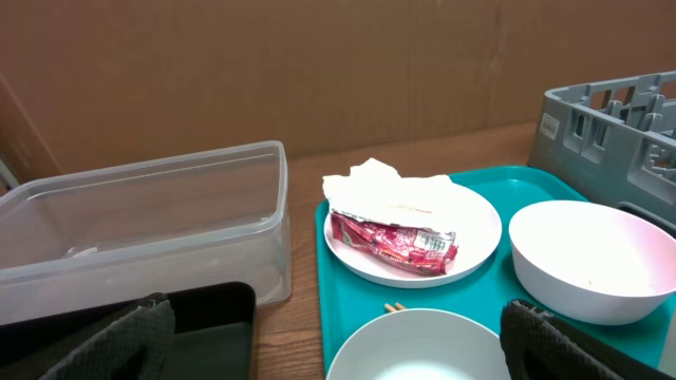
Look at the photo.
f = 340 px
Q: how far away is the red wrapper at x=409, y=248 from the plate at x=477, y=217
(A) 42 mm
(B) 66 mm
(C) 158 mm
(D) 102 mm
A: (D)
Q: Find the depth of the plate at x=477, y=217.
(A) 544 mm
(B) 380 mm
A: (B)
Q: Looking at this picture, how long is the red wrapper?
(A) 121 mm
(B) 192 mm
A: (A)
